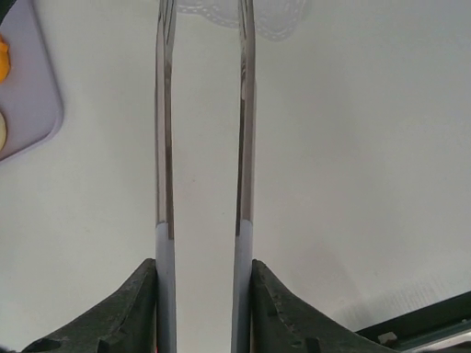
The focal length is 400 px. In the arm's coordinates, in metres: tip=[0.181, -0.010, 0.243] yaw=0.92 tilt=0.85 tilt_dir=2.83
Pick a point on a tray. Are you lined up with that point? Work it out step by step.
Tray: at (26, 96)
Going straight down, the gripper lands at: (298, 214)
Offset right in the image ≈ -0.328 m
Offset up in the image ≈ 0.131 m
Image right, in the arm's axes = (cos(yaw), sin(yaw)) = (cos(0.92), sin(0.92)) = (0.606, 0.796)
Image up, in the arm's axes = (-sin(yaw), cos(yaw)) = (-0.796, 0.606)
Move = offset right · image right + offset up · image up = -0.328 · (0.606, 0.796) + 0.131 · (-0.796, 0.606) = (-0.303, -0.182) m
Goal = tip + move = (0.181, -0.010) + (-0.303, -0.182) = (-0.122, -0.192) m
Length of the move = √((-0.303)² + (-0.182)²) = 0.353 m
Lined up (within 0.02 m)? 0.353 ≥ 0.02, so no
